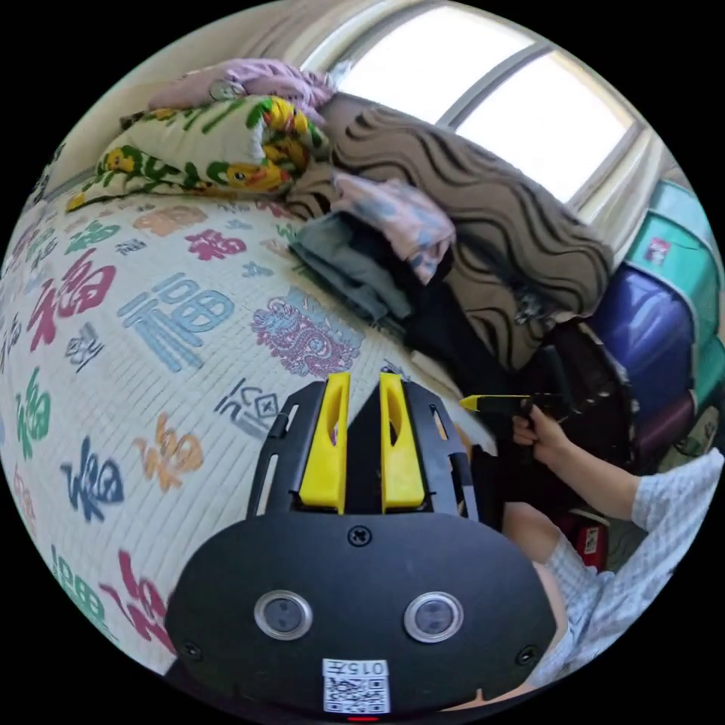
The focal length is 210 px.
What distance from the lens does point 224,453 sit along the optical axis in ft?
0.474

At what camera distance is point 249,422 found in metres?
0.171

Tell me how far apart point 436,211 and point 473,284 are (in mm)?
228

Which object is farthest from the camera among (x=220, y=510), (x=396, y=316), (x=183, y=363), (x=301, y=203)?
(x=301, y=203)

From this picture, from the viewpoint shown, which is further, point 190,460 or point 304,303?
point 304,303

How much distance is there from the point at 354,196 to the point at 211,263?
0.263 m

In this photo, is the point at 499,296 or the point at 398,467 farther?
the point at 499,296

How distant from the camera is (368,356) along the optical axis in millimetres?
309

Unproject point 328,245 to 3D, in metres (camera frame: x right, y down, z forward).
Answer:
(-0.070, -0.228, 0.344)

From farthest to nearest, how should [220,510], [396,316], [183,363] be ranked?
[396,316]
[183,363]
[220,510]

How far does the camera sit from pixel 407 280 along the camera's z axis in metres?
0.367

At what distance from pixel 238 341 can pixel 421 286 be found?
0.328 m

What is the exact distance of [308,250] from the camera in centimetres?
35.0

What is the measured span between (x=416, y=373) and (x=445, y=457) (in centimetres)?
28.6

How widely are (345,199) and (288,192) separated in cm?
36.4

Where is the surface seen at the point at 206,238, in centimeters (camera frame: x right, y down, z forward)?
(-28.7, -23.5, 26.8)

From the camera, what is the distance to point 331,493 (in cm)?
6.2

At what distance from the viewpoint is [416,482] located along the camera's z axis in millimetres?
65

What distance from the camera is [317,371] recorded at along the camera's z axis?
0.806 feet

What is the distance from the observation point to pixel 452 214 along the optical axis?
44.0 cm

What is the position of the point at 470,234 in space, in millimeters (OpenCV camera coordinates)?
(275, -360, 455)

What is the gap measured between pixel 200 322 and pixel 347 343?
194 millimetres

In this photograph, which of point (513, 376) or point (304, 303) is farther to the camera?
point (513, 376)
